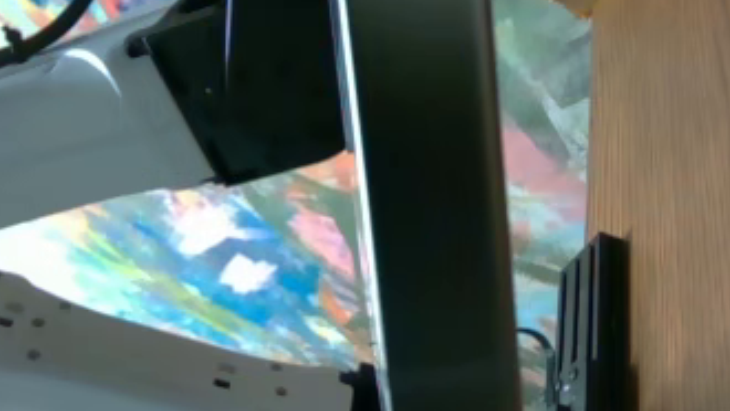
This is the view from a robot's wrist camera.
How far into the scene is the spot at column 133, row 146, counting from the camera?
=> 257mm
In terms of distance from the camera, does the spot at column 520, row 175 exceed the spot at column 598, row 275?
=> yes
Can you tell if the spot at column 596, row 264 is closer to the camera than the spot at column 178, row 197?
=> yes
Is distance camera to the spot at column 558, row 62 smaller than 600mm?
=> no
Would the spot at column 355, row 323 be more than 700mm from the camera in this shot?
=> yes
